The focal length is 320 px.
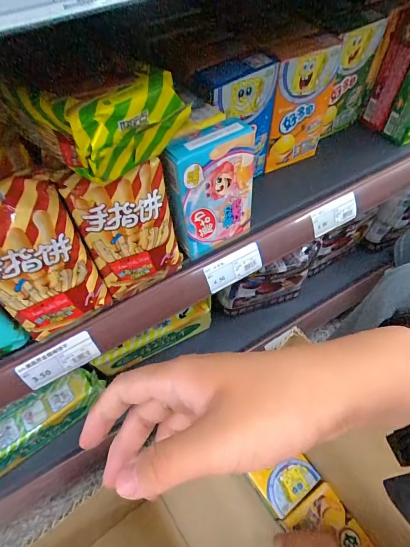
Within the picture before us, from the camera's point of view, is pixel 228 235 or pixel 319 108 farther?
pixel 319 108

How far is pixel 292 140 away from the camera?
1.463 ft

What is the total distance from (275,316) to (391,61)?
1.500 feet

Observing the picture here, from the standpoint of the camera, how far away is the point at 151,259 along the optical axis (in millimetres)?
331

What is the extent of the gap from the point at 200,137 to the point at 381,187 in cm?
32.6

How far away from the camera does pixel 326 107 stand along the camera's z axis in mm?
445

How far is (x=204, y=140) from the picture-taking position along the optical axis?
290 mm

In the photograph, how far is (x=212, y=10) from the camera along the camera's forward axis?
30.1cm

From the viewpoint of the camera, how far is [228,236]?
38.7cm

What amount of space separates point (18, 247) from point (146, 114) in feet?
0.454

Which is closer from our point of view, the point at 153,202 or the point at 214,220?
the point at 153,202

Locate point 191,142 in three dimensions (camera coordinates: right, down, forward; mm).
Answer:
(-12, -120, 293)

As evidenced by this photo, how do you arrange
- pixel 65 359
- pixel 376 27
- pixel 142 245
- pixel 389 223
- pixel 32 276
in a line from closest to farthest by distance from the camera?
pixel 32 276, pixel 142 245, pixel 65 359, pixel 376 27, pixel 389 223

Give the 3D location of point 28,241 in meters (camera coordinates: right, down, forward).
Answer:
(-0.135, -0.024, 0.247)

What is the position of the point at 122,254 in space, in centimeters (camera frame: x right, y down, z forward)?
(-7.8, -1.8, 30.5)

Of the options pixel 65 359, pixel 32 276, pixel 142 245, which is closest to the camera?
pixel 32 276

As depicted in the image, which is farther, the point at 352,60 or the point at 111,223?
the point at 352,60

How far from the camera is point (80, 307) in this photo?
321mm

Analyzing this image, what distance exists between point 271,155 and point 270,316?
0.336 m

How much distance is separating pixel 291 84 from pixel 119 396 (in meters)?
0.378

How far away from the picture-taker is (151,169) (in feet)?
0.882

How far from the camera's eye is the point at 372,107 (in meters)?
0.514

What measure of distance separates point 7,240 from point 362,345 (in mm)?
245
